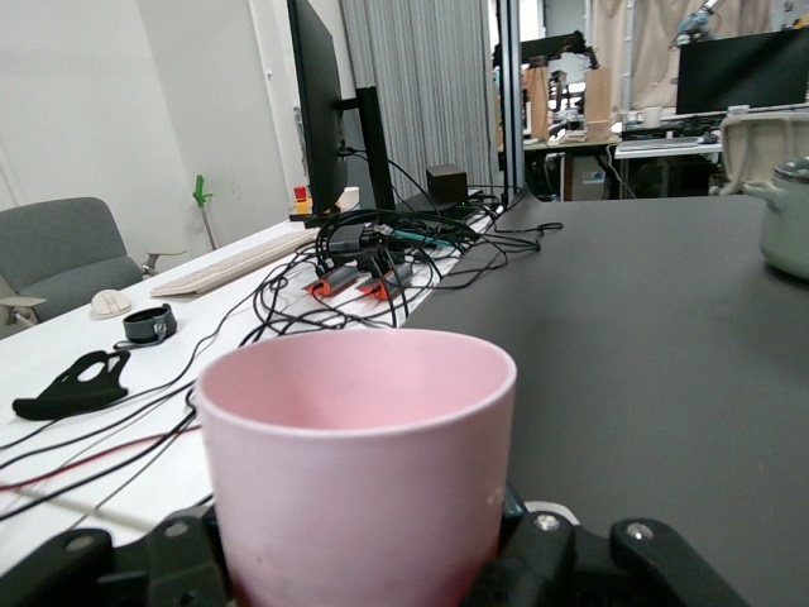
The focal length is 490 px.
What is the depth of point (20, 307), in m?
1.51
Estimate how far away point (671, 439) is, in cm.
40.3
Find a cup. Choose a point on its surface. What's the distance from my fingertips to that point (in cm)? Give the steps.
Where the fingertips would meet: at (377, 494), depth: about 16.4 cm
Cup: at (358, 473), depth: about 8.2 cm
Forward = object depth - fingertip depth = 8.2 - 16.4 = -8.2 cm
Right of the fingertips: about 0.2 cm
Down from the fingertips: about -3.5 cm
Distance = sqrt(forward^2 + right^2 + down^2) = sqrt((-8.2)^2 + 0.2^2 + (-3.5)^2) = 8.9 cm
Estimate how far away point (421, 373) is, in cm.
14.3
